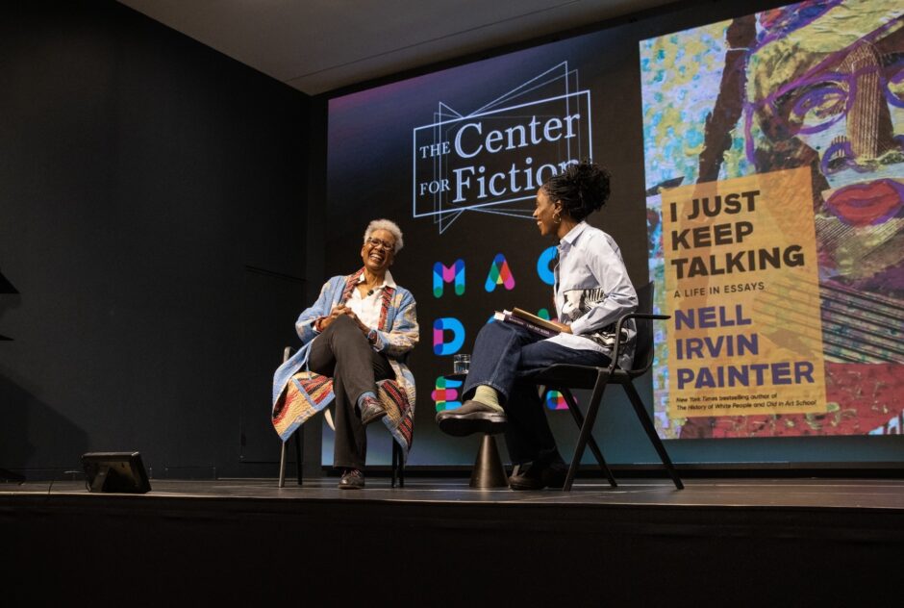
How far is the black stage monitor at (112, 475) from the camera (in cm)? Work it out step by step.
Edge pixels: (83, 473), (147, 472)
True span ≈ 17.6 cm
Apparent span = √((147 - 83)² + (473 - 472)²) = 64 px
Focal length ≈ 860 px
Depth = focal length × true span / apparent span = 860 × 17.6 / 64 = 236.5 cm
